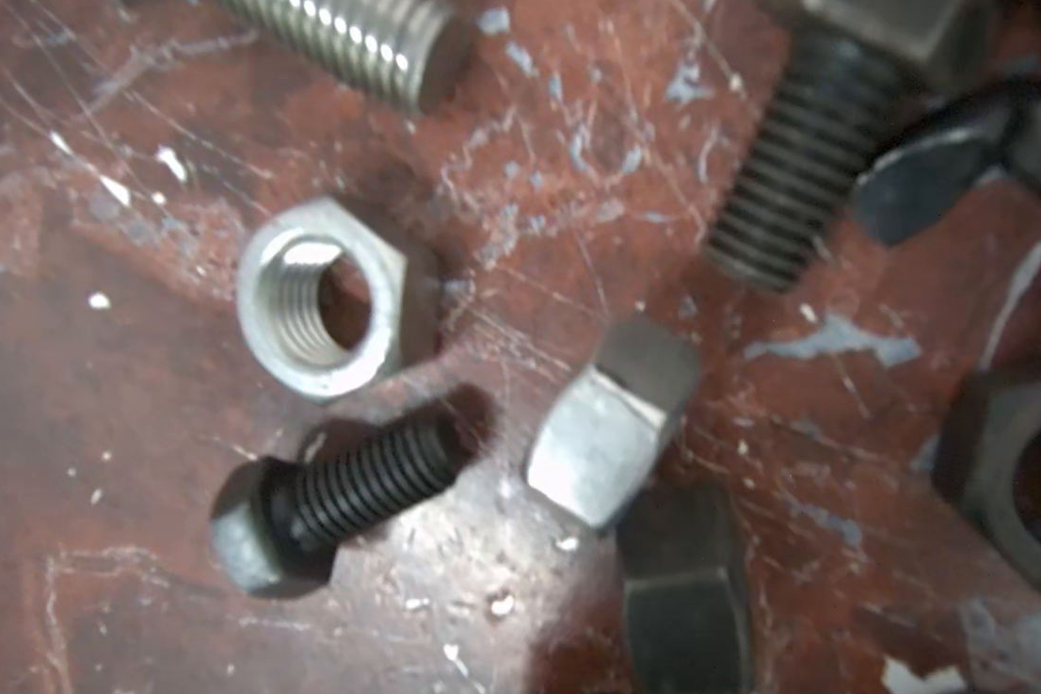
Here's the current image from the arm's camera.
Operator: With pixel rows counted downward from the top edge, which has the larger row number, the black hex-head steel screw located at (286, 508) or the hex nut located at (324, 233)?
Robot: the black hex-head steel screw
Operator: Which vertical edge of the frame is the closest one to the black hex-head steel screw located at (286, 508), right or left?
Robot: left
Operator: Discarding the one that sits higher in the picture, which of the hex nut located at (324, 233) or the black hex-head steel screw located at (286, 508) is kept?
Robot: the black hex-head steel screw
